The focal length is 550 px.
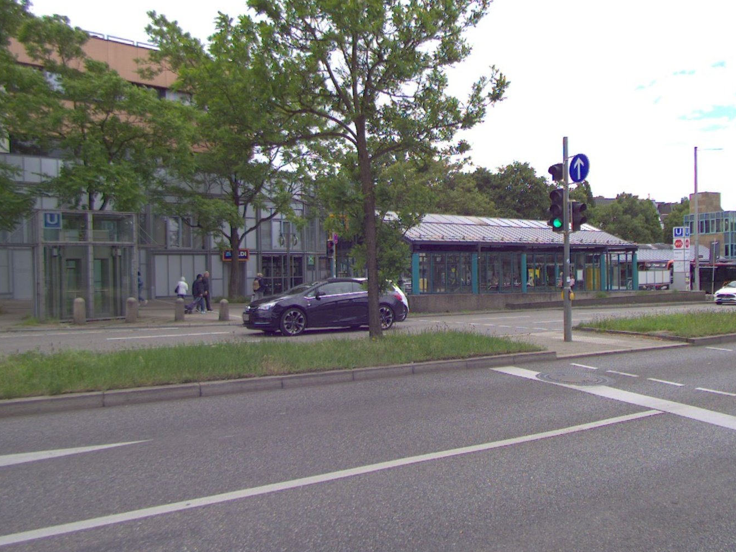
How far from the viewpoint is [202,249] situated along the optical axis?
34.8 metres

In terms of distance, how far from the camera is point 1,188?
23.7 metres

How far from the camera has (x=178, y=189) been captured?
111 feet

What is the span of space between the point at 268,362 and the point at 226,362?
0.52 metres

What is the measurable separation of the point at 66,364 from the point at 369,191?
16.1ft

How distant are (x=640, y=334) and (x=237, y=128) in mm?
9460

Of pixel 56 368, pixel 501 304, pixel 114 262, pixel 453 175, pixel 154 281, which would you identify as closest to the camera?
pixel 56 368

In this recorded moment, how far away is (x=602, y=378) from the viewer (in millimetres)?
7123

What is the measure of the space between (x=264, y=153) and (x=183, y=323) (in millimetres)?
10932

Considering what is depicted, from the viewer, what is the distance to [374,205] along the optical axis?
9398 mm

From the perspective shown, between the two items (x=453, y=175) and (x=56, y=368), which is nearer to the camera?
(x=56, y=368)

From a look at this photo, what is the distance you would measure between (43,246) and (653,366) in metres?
18.2

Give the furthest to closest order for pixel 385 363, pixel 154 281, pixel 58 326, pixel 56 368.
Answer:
pixel 154 281
pixel 58 326
pixel 385 363
pixel 56 368

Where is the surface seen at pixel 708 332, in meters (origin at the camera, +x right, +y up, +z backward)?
(7.42, -1.18, -11.47)

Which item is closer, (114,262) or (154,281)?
(114,262)

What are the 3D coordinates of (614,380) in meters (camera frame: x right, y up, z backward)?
(3.26, -1.33, -7.05)

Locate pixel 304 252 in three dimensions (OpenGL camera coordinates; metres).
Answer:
(-4.41, 1.60, -38.63)

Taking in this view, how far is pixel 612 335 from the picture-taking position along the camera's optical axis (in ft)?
37.7

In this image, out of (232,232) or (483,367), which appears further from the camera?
(232,232)

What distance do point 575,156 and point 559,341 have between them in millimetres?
3761

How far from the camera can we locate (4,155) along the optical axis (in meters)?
29.3

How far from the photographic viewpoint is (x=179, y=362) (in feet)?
22.7

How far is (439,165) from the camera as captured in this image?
36.4 m
